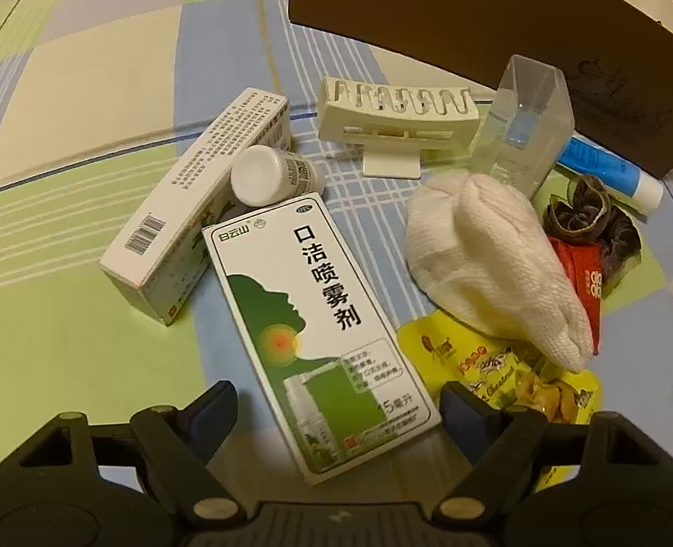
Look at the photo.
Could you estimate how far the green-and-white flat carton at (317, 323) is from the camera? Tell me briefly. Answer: Approximately 132 millimetres.
